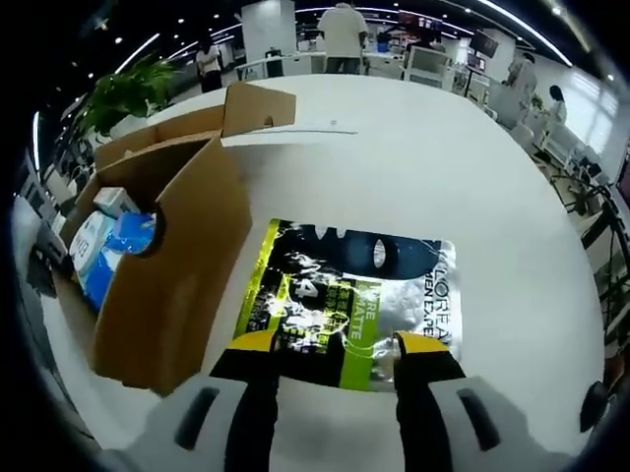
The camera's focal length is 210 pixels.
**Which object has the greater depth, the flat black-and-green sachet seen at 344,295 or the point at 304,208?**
The point at 304,208 is further away.

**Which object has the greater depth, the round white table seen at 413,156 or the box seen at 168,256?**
The round white table is further away.

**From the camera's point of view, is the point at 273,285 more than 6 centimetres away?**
Yes.

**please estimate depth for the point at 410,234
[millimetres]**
172 millimetres.

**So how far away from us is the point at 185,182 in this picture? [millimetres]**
It's 90 millimetres away.

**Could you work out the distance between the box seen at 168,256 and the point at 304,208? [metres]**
Around 0.128 metres.

